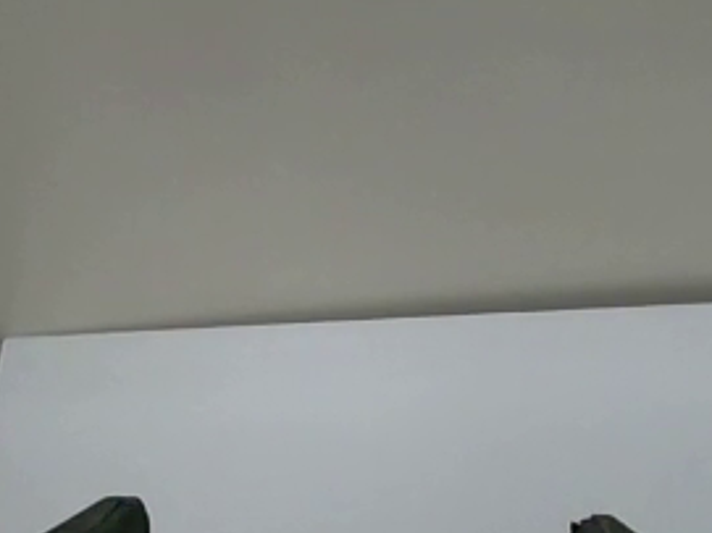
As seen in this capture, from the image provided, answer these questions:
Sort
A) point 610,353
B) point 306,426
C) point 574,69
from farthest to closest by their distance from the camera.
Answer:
point 610,353 → point 306,426 → point 574,69

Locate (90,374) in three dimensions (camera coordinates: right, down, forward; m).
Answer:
(-0.158, 0.065, 0.617)

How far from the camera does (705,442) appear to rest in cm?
57.4

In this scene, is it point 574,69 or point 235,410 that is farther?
point 235,410

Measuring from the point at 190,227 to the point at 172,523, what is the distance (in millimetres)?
169

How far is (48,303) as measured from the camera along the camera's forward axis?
63.0 cm

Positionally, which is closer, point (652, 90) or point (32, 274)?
point (652, 90)

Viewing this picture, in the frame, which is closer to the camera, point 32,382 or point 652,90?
point 652,90

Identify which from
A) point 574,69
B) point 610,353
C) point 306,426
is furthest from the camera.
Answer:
point 610,353

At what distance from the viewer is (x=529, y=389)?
23.79 inches

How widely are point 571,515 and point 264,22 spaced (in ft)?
0.972

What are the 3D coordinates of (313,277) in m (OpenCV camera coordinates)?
(-0.025, 0.008, 0.630)

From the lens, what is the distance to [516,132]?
57.2cm

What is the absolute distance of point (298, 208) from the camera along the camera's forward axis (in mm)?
596

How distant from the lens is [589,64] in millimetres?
546

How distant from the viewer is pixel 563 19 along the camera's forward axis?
52.9cm

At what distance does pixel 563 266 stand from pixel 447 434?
0.134 m

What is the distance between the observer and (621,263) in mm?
638

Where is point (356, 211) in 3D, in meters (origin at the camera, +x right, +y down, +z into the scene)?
(0.000, -0.030, 0.600)

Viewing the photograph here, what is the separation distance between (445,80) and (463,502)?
0.727 ft

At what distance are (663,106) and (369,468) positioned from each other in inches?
9.93

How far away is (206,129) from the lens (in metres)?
0.560

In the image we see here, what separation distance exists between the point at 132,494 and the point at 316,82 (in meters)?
0.238
